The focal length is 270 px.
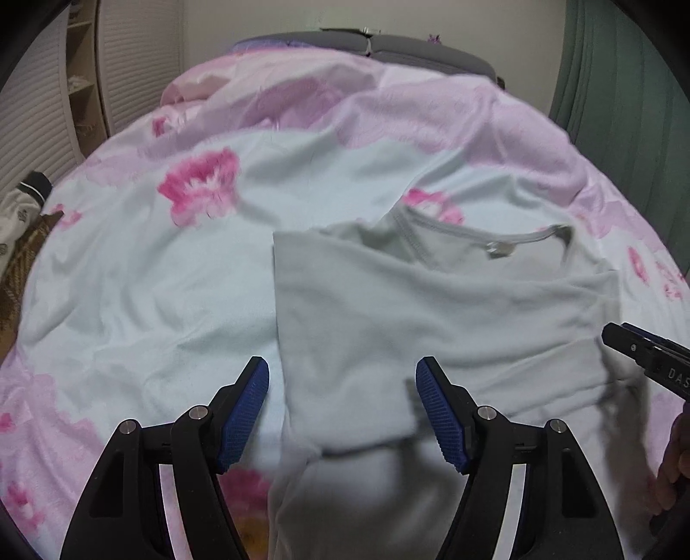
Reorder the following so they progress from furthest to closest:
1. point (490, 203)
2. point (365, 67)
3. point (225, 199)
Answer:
point (365, 67) → point (490, 203) → point (225, 199)

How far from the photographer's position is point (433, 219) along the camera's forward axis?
0.18 meters

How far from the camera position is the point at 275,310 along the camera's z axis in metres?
0.14

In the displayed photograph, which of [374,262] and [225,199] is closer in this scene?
[374,262]

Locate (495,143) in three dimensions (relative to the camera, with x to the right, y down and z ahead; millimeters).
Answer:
(159, -155, 208)

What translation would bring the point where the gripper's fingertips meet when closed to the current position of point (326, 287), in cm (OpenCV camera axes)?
(-0.8, -3.8, 1.6)

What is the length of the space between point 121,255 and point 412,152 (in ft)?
0.84

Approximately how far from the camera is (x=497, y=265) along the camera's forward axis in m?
0.17

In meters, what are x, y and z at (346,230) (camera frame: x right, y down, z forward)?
(0.003, -0.043, 0.177)

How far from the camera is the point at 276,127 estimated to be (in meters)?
0.24

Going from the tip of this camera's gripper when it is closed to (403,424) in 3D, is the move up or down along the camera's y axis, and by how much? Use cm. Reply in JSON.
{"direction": "down", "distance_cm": 3.0}

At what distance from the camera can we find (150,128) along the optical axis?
0.33 m

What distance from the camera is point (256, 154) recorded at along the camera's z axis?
184 millimetres

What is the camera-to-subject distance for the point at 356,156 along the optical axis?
0.689ft

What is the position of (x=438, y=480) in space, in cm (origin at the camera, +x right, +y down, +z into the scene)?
(4.8, 9.3, 10.0)

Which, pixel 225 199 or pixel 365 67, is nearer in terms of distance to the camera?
pixel 225 199

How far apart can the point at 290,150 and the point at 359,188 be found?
6.5 centimetres

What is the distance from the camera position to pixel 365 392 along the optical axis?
0.408ft

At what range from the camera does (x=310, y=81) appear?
21.6cm

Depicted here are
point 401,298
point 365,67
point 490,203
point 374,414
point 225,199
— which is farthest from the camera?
point 365,67

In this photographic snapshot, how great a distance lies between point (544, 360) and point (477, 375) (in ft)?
0.18

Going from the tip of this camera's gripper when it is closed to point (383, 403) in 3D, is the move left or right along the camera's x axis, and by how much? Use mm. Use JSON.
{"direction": "right", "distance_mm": 21}

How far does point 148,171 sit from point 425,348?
391 mm

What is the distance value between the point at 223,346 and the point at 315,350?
0.05 metres

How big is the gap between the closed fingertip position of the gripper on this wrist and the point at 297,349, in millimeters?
23

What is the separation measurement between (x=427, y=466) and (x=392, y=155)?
233 mm

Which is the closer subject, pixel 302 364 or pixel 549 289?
pixel 302 364
